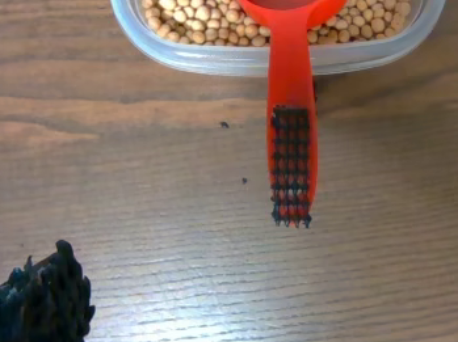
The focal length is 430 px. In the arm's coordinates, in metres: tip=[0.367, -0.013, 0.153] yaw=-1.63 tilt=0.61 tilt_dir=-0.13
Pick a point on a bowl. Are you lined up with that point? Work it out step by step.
Bowl: at (354, 57)
Spot straight below the gripper: (269, 229)
Offset right in the image: about 0.037 m
Offset up in the image: about 0.082 m
Image right, in the arm's axes = (cos(yaw), sin(yaw)) = (cos(-1.63), sin(-1.63)) = (-0.059, -0.998)
Image up, in the arm's axes = (-sin(yaw), cos(yaw)) = (0.998, -0.059)
Move = offset right * image right + offset up * image up = 0.037 * (-0.059, -0.998) + 0.082 * (0.998, -0.059) = (0.080, -0.042) m
Target = tip + move = (0.367, -0.013) + (0.080, -0.042) = (0.447, -0.055) m
Length of the move = sqrt(0.080^2 + (-0.042)^2) = 0.090 m
Lined up (within 0.02 m)? 0.090 >= 0.02, so no
